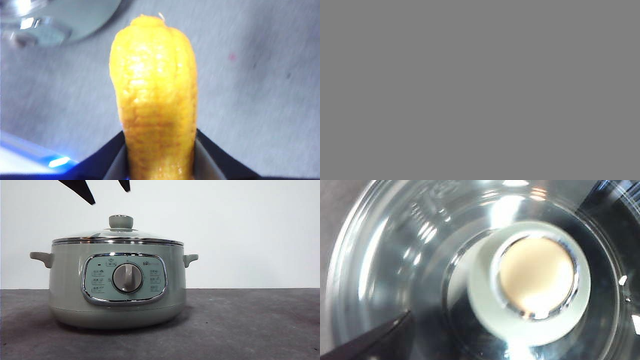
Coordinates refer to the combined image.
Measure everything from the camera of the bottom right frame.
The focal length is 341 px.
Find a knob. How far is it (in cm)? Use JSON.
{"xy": [534, 280], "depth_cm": 17.4}
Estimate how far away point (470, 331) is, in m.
0.307
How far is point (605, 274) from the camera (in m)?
0.318
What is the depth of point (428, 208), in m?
0.261
